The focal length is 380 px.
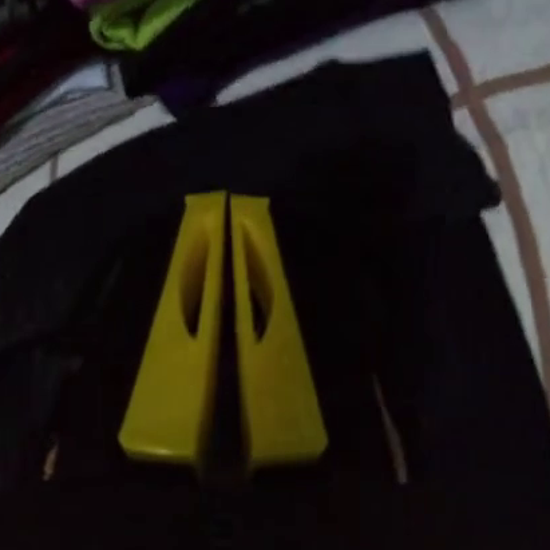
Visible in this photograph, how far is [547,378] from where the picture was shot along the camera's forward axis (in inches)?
8.20

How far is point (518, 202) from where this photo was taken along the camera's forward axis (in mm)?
225

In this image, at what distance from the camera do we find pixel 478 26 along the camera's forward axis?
23.6 centimetres

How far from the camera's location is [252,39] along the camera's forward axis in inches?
9.55

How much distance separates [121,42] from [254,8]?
0.105m

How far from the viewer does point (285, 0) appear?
20.5cm

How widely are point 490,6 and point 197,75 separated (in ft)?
0.824

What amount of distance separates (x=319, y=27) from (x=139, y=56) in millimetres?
143

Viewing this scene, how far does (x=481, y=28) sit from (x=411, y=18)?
0.058m

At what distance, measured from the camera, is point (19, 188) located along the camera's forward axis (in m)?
0.391

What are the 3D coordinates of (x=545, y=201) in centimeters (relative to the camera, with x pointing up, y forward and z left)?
(4.6, 21.9, -18.6)

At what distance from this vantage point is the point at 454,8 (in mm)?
243

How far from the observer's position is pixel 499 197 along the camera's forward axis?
0.229m

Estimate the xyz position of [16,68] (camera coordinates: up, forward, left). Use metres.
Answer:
(0.165, 0.225, 0.204)

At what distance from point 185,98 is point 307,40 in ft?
0.374

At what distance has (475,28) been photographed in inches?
9.34

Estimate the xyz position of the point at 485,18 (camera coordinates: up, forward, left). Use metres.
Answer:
(0.199, 0.234, -0.176)
